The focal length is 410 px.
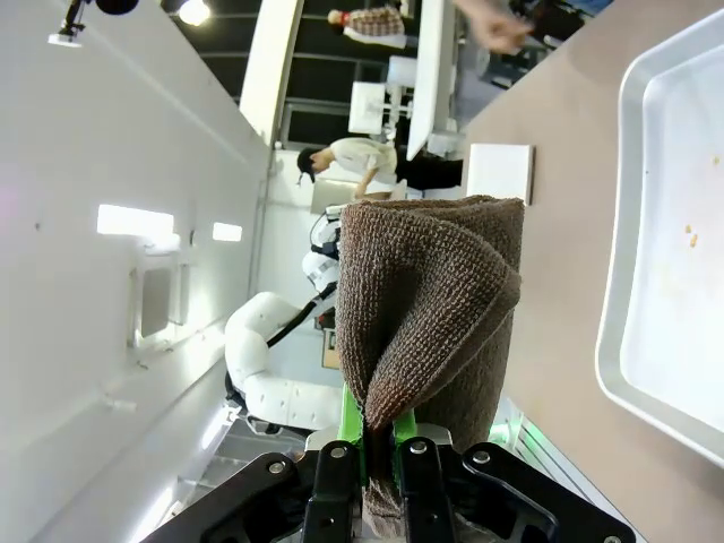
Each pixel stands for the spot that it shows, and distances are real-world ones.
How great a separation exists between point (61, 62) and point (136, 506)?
294.9 cm

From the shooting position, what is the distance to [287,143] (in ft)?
17.47

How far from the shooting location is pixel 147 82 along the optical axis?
232.8cm

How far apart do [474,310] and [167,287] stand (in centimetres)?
337.5

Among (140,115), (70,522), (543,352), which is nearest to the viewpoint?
(543,352)

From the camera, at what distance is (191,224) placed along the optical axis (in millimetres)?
3442

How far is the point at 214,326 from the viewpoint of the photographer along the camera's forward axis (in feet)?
13.71

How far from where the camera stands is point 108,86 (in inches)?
74.87

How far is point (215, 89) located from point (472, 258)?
409.7 cm

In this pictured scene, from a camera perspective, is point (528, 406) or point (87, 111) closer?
point (528, 406)

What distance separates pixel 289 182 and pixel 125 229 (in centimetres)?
317.1

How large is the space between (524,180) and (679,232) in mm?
370

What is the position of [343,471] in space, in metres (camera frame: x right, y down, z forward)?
(-0.004, 0.045, 0.090)

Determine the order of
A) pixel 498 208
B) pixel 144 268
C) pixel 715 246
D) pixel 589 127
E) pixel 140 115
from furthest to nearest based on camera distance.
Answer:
pixel 144 268
pixel 140 115
pixel 589 127
pixel 715 246
pixel 498 208

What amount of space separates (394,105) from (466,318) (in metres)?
5.33

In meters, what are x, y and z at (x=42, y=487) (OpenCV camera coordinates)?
(-1.649, 1.070, 1.461)

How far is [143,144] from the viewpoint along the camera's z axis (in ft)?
8.04

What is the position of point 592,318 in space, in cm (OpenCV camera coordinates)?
(28.1, 4.8, 45.0)

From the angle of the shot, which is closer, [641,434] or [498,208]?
[498,208]

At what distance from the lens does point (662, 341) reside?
1.029 feet

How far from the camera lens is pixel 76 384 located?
190.1 cm

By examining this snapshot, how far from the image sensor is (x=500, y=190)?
685mm

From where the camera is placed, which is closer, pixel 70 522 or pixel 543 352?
pixel 543 352
